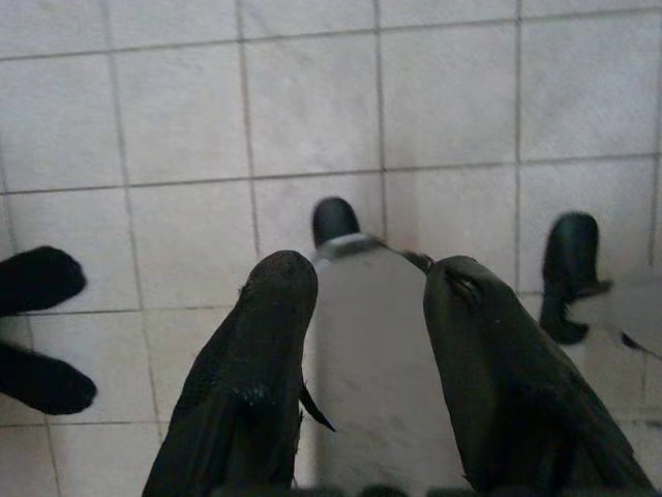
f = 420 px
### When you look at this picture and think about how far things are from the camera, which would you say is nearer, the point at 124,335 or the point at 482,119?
The point at 482,119

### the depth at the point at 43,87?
645 mm

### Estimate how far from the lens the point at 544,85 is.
592 mm

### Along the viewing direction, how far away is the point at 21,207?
678 mm

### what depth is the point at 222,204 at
650 mm

